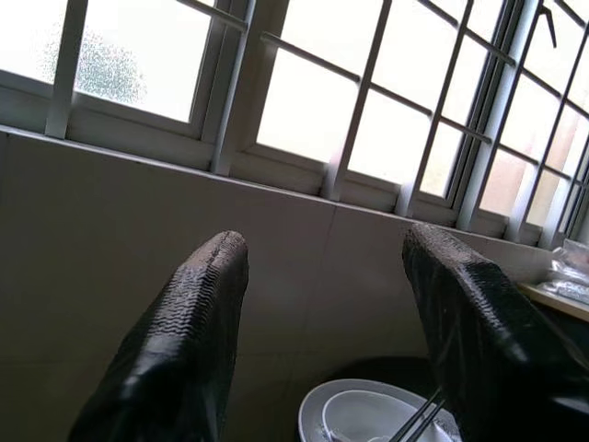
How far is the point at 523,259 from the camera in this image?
0.849 m

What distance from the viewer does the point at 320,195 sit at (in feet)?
2.039

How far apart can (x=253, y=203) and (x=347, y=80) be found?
27.3cm

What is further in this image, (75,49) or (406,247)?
(75,49)

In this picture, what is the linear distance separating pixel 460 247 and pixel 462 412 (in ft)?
0.109

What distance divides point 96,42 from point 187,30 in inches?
4.28

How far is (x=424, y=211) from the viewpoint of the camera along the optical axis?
0.791 meters

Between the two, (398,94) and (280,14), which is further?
(398,94)

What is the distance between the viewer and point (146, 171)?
396 millimetres

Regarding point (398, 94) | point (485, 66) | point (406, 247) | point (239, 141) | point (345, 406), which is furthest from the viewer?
point (485, 66)

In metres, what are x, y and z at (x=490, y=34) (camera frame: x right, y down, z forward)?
(0.412, -0.382, 0.779)

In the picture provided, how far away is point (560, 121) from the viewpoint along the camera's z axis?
95.7 cm

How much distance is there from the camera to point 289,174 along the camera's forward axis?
58.7 centimetres

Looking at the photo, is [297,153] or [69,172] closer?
[69,172]

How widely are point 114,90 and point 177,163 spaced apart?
0.365 ft

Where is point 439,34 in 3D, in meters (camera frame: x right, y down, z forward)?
(0.268, -0.337, 0.688)

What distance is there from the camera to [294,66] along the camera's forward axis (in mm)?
549

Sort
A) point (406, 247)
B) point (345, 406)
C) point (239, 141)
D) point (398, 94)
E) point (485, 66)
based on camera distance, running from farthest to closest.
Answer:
1. point (485, 66)
2. point (398, 94)
3. point (239, 141)
4. point (345, 406)
5. point (406, 247)

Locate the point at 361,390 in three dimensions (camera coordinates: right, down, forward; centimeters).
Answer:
(7.8, 20.4, 43.5)

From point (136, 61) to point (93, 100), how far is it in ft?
0.237

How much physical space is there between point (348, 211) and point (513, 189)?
61.0 centimetres

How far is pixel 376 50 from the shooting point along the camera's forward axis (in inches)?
23.07

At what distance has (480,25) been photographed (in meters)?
0.760
